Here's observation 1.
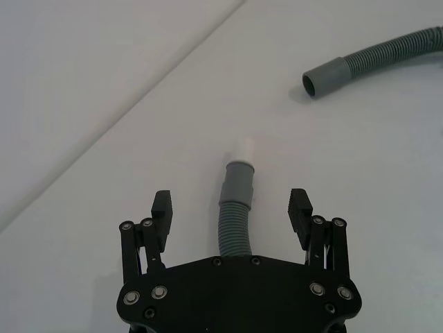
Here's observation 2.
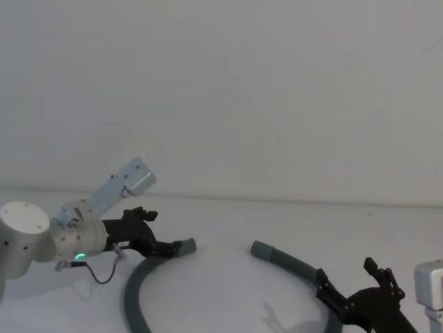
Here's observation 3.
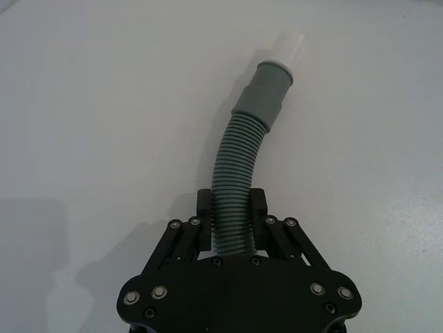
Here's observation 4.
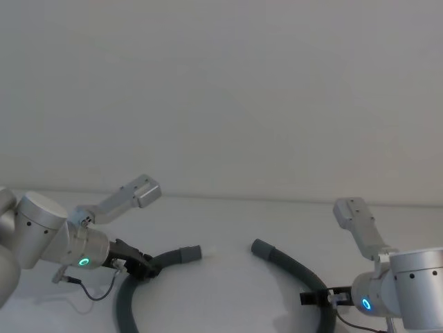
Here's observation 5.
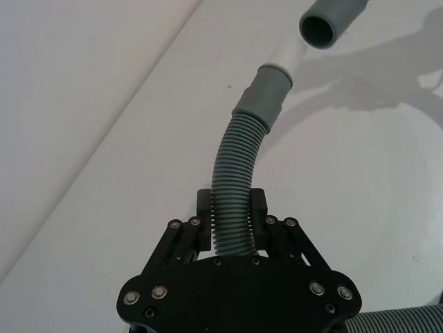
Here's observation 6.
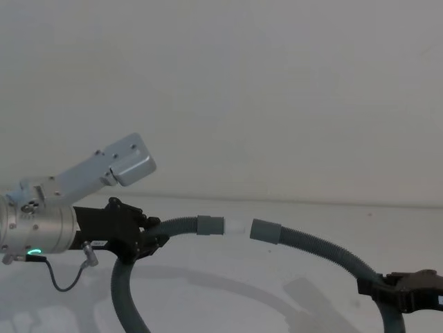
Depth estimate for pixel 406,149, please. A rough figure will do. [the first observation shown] 22 centimeters
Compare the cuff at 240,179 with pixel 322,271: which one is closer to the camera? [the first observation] pixel 322,271
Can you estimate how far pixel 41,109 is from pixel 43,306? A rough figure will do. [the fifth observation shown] 24 centimeters
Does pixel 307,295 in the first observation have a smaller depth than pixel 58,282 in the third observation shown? yes
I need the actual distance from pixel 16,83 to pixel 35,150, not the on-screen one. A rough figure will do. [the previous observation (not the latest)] 8 centimeters
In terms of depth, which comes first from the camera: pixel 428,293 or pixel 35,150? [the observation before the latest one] pixel 428,293
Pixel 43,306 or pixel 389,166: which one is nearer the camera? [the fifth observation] pixel 389,166
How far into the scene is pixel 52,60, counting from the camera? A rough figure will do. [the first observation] 21 centimeters
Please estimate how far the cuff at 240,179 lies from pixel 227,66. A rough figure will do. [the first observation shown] 15 centimeters
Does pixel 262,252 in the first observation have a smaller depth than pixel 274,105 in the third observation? no
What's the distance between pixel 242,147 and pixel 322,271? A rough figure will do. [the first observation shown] 14 centimeters
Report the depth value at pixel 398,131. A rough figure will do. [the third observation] 17 centimeters
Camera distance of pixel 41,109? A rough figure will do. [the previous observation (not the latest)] 33 centimeters
